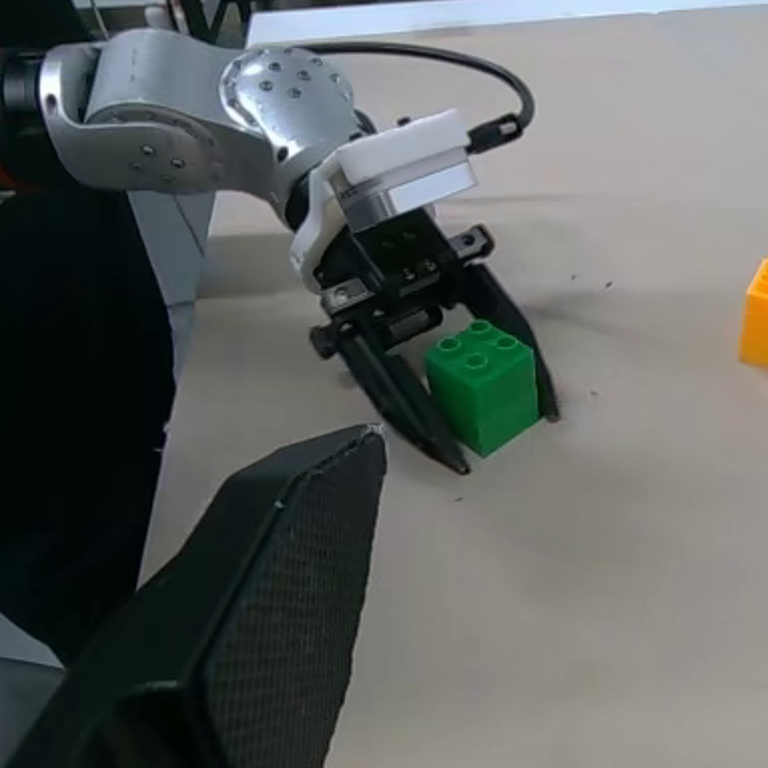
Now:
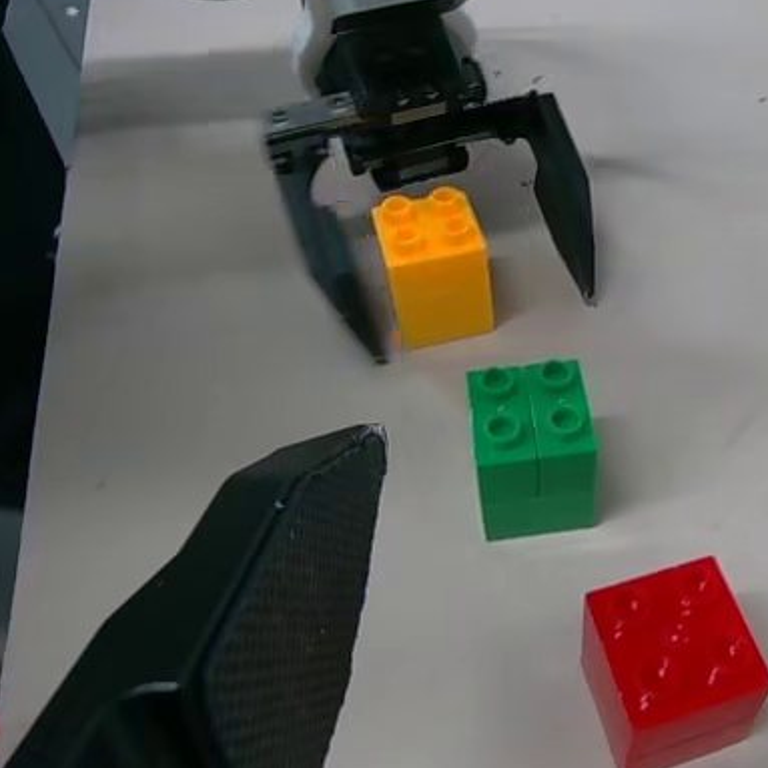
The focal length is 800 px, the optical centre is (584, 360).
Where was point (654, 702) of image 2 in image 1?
out of view
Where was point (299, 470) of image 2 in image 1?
on the gripper
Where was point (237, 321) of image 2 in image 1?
hidden
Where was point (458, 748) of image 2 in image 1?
out of view
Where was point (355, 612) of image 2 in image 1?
on the gripper
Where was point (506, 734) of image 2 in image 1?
out of view
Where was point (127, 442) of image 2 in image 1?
hidden
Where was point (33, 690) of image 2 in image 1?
out of view
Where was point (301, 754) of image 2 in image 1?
on the gripper
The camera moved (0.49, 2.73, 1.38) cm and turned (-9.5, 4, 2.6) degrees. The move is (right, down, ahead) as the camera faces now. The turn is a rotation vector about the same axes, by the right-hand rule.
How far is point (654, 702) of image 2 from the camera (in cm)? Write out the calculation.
In image 1: out of view, so can't triangulate
Depth by eye ≈ 16.1 cm
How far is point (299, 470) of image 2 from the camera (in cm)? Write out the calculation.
In image 1: it moves with the camera, so can't triangulate
Depth by eye ≈ 7.8 cm
